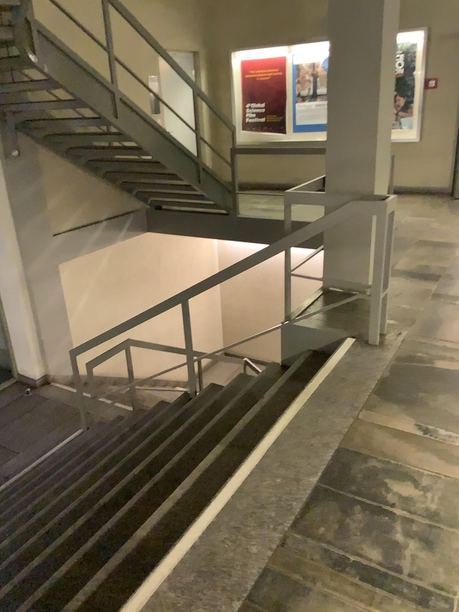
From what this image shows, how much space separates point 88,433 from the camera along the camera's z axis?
4.89 metres

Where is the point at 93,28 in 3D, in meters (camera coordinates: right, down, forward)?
(-1.18, -2.37, 4.44)

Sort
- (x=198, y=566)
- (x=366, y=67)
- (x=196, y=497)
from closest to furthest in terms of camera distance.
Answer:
(x=198, y=566) < (x=196, y=497) < (x=366, y=67)

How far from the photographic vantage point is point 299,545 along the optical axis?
70.3 inches

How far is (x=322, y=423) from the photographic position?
2463mm

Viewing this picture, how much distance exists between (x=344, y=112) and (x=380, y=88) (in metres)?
0.29

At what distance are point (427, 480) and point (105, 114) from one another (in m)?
4.18

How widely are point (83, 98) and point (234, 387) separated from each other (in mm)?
2911

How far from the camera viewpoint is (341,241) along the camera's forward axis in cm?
399

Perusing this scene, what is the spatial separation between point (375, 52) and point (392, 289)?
1.80 metres

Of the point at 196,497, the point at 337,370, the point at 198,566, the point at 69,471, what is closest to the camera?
the point at 198,566

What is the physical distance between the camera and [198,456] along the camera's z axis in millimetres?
2678

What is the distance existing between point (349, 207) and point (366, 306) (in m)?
0.65

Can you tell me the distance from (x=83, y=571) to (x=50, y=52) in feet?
12.4

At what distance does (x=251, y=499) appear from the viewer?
2.01 m

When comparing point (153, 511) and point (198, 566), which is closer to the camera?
point (198, 566)

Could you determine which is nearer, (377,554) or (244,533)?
(377,554)

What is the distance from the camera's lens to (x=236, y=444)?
2.60 metres

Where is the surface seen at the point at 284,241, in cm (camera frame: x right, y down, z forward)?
(38, -39, 340)

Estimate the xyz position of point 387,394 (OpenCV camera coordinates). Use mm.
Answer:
(832, 499, 2660)

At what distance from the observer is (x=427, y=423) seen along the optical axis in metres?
2.39

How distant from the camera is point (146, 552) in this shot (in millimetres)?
1962

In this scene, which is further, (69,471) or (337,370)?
(69,471)
